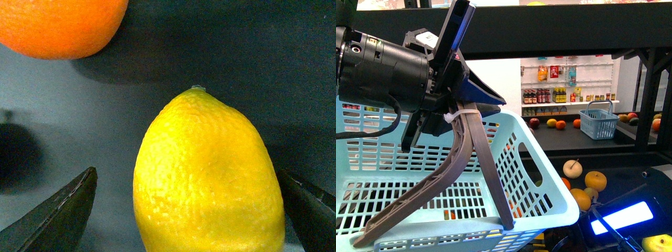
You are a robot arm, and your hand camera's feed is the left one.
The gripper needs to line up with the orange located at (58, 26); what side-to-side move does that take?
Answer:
5.7 cm to the left
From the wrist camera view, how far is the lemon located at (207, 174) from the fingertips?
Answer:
3.3 cm
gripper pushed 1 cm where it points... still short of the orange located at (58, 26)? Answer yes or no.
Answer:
Yes
